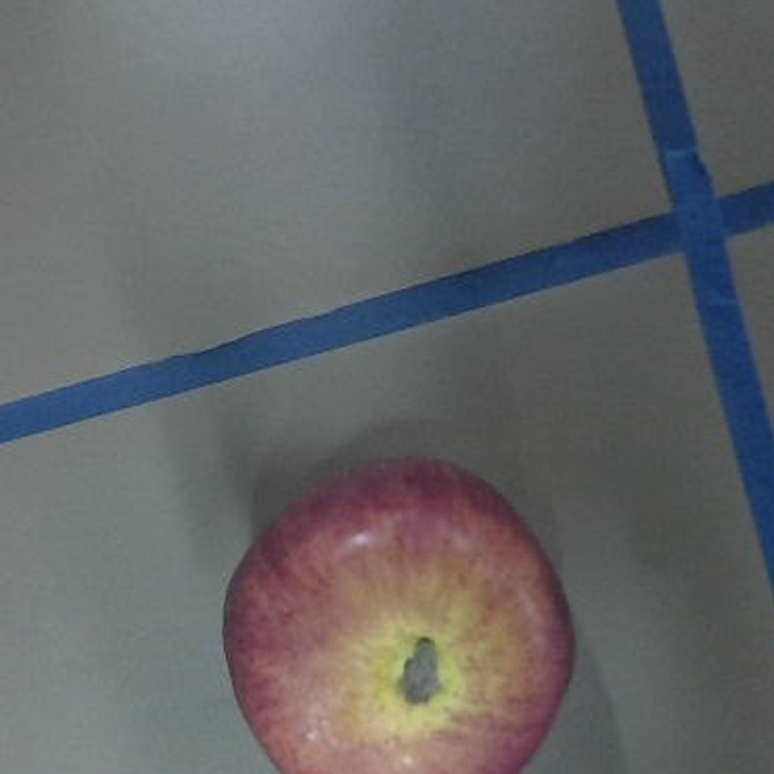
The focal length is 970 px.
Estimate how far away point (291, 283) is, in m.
0.244
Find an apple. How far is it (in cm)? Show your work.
Location: (398, 622)
Endpoints: (260, 739), (542, 551)
Size in the image = √((542 - 260)² + (739 - 551)²) = 339 px
Actual size ≈ 7.4 cm
Distance = focal length × actual size / size in the image = 970 × 7.4 / 339 = 21.2 cm
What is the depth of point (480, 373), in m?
0.241
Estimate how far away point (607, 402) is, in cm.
23.8
